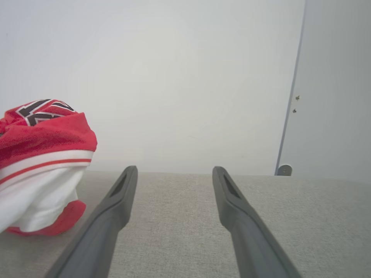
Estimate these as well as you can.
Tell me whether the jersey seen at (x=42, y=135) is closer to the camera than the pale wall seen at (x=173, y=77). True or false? true
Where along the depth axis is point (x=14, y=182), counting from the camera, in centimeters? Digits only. 15.1
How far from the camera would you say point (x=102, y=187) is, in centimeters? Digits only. 36.3
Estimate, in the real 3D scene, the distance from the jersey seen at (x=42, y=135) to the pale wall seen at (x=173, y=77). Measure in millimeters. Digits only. 414
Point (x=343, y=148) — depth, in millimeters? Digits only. 607
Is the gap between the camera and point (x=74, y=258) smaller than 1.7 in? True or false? false
